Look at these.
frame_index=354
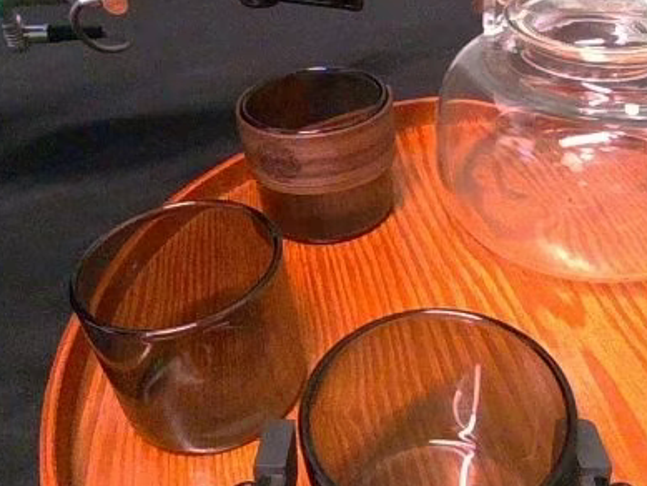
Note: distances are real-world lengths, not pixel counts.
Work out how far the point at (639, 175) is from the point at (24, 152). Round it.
0.37 m.
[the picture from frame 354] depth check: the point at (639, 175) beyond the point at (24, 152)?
No.
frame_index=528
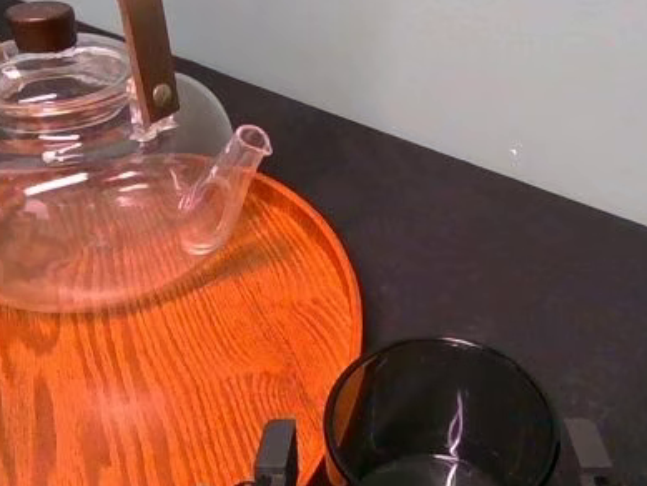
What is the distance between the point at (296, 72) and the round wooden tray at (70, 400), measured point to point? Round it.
0.32 m.
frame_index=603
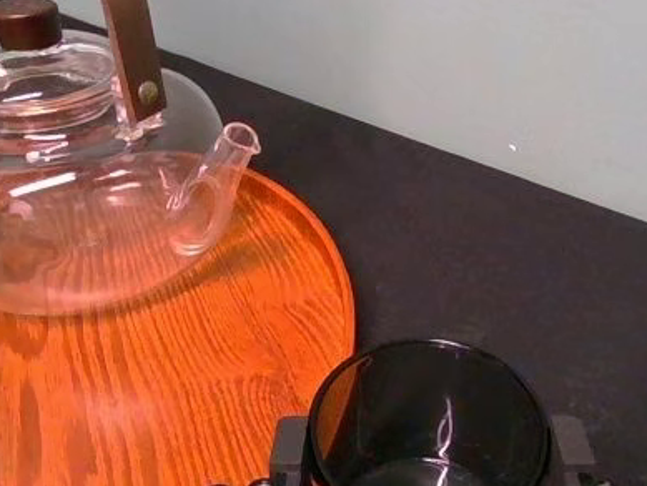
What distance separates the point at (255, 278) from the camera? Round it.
0.32 m.
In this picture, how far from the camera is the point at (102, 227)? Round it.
0.28 m.
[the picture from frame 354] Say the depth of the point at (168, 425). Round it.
0.21 m.
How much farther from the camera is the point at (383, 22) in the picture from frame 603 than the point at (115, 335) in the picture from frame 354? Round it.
0.24 m.
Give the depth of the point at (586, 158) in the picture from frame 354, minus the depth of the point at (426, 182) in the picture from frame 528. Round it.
-0.18 m.
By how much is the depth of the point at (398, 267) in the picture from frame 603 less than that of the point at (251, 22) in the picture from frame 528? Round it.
0.20 m.
